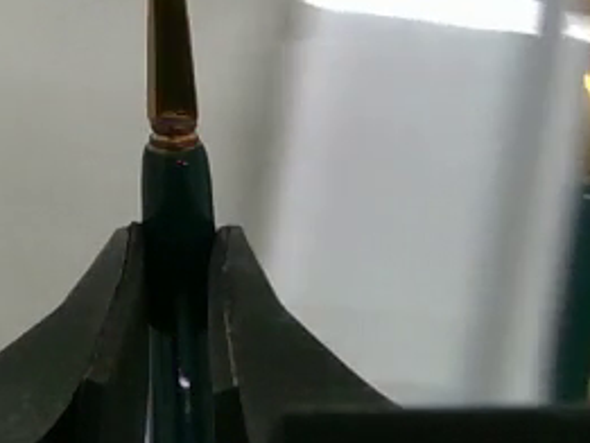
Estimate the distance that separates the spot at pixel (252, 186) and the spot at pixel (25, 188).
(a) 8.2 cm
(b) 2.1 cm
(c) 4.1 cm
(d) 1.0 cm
a

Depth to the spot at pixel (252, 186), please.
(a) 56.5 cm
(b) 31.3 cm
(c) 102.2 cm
b

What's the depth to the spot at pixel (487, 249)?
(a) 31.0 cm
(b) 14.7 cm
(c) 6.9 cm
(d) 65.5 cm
a

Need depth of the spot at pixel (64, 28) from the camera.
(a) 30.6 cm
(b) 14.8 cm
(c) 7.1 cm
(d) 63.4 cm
a

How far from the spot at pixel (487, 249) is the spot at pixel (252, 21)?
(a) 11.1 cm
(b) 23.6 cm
a

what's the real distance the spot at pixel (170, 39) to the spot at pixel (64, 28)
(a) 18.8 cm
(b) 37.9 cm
a

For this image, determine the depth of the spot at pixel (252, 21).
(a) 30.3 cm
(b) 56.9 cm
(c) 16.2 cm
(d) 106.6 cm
a

